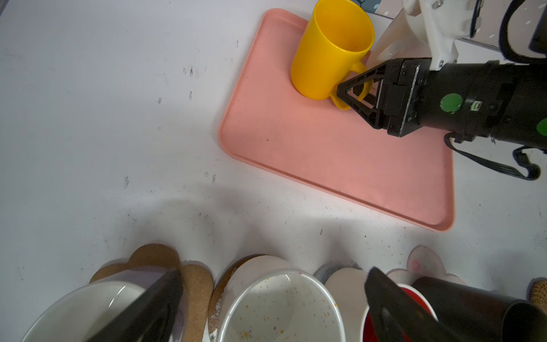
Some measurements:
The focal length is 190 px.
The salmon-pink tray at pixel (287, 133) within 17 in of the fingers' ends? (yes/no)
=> Yes
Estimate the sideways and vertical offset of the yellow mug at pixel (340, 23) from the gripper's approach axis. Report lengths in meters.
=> Right by 0.094 m, then up by 0.132 m
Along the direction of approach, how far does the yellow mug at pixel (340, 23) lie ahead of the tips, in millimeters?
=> 242 mm
